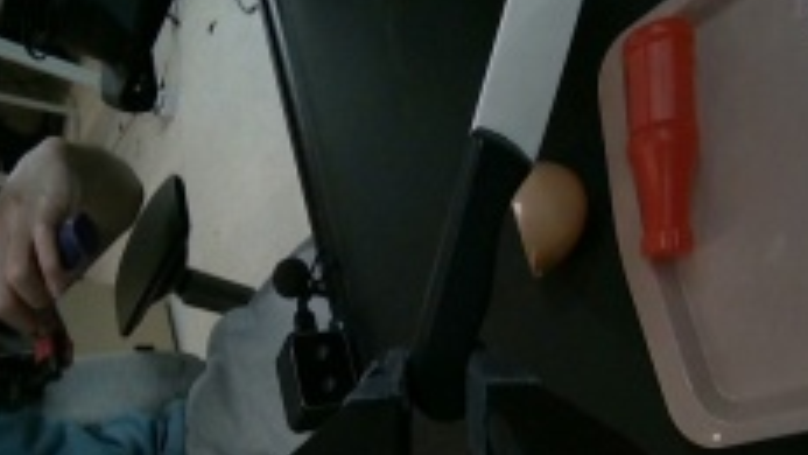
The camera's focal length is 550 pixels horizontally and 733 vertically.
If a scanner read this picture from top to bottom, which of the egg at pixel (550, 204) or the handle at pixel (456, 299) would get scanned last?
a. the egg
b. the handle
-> b. the handle
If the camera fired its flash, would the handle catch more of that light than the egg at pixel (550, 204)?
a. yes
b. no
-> a. yes
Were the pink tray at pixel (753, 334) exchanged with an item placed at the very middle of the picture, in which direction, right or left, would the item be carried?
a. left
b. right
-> b. right
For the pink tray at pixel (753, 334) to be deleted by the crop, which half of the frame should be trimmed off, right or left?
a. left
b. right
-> b. right
